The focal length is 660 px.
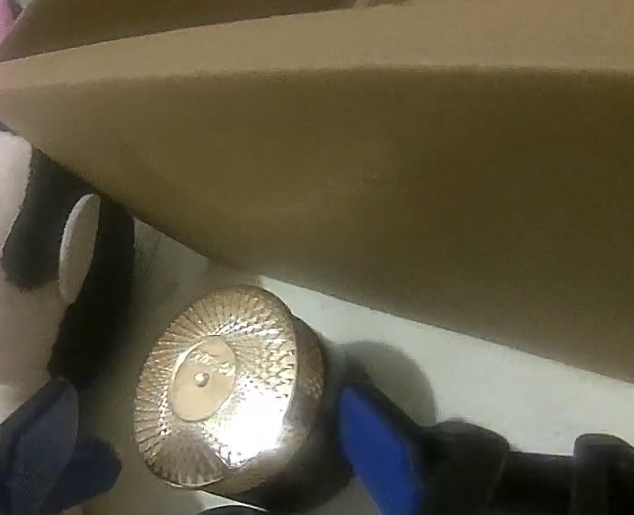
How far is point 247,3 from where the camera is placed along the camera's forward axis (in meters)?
0.254

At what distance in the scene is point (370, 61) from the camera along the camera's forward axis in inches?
3.03

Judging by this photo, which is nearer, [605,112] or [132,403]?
[605,112]

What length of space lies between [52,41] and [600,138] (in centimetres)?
18.7

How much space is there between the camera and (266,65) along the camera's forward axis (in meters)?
0.090

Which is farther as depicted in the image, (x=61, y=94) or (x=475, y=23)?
(x=61, y=94)

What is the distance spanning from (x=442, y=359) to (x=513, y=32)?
0.143m

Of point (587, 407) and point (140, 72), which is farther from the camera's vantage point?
point (587, 407)

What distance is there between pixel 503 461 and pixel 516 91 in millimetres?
50

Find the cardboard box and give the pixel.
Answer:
[461, 187]

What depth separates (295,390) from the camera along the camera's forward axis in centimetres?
16.8

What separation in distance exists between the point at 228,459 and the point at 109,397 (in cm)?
11.8

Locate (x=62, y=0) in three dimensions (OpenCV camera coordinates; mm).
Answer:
(-84, -88, 201)

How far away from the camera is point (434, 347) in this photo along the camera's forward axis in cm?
20.1

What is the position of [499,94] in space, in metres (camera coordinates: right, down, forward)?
(0.021, -0.018, 0.071)

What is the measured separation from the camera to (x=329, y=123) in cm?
9.7

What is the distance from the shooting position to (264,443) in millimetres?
166

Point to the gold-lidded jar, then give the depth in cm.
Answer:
(225,396), 17.3 cm

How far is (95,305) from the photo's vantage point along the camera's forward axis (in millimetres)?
250
